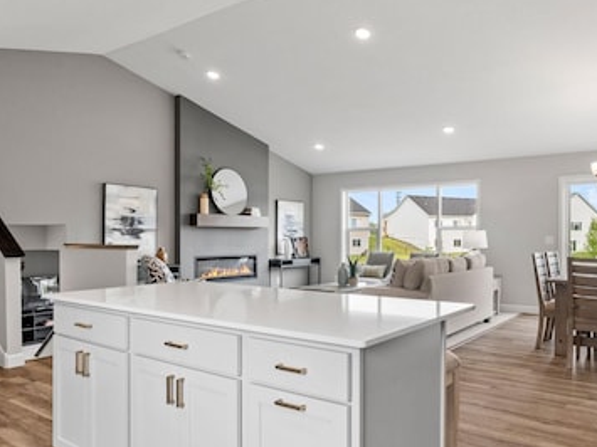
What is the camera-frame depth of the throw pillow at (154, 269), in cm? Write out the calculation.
Opposite edges: (139, 275), (173, 275)
Actual span parallel to the image plane: about 32.4 cm
Apparent span = 173 - 139 = 34 px
Focal length: about 530 px
Depth = focal length * actual span / apparent span = 530 * 32.4 / 34 = 505.1 cm
